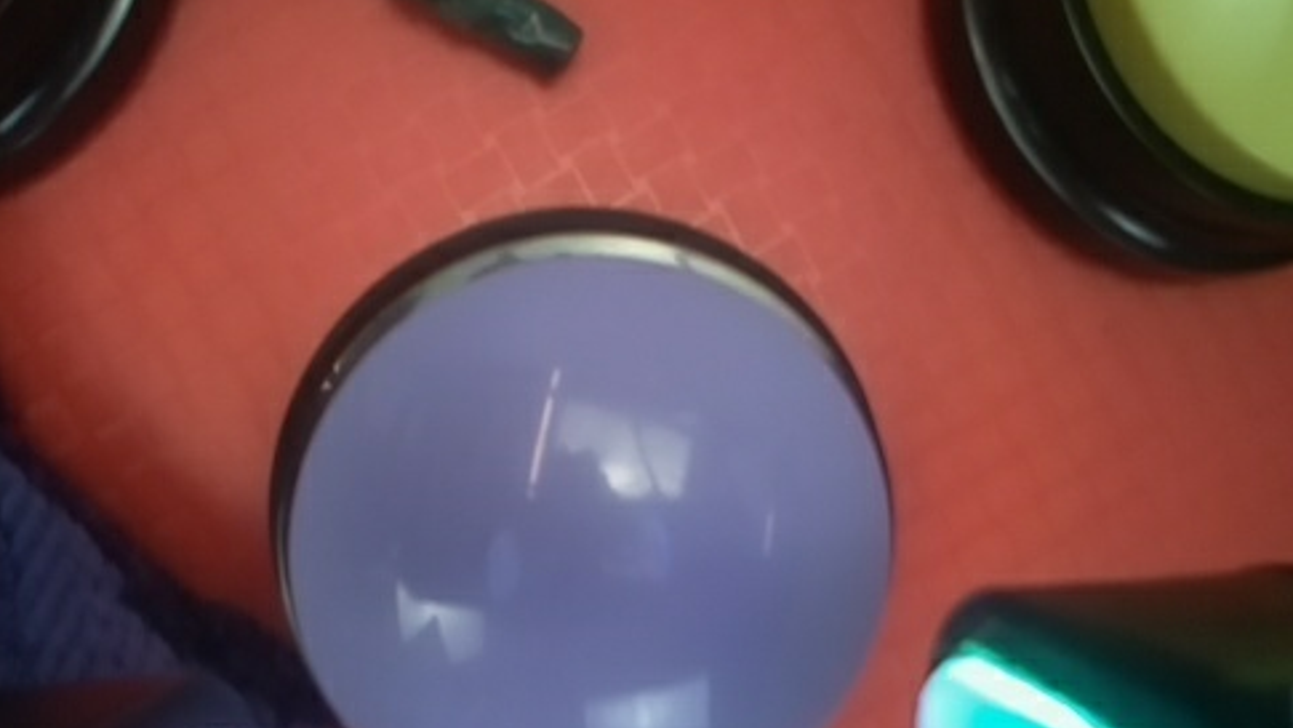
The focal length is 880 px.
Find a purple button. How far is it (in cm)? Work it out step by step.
Position in the image: (585, 558)
Opposite edges: (290, 613), (874, 446)
Size in pixels = √((874 − 290)² + (613 − 446)²) = 607 px
Real size ≈ 7.2 cm
Distance = focal length × real size / size in pixels = 880 × 7.2 / 607 = 10.4 cm
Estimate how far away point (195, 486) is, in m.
0.127
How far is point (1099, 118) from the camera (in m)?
0.116
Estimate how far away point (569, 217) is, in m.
0.111
